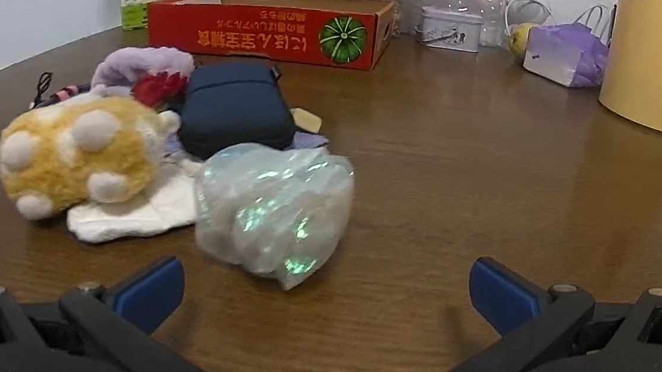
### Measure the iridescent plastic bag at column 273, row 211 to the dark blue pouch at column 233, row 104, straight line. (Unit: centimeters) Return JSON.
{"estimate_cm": 12.4}

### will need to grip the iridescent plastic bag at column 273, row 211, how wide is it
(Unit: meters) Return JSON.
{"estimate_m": 0.062}

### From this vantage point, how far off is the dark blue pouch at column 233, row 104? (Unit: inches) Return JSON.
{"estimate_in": 10.6}

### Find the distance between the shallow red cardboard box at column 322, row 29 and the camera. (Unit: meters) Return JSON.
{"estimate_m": 0.515}

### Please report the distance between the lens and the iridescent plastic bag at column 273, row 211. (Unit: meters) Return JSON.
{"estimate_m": 0.163}

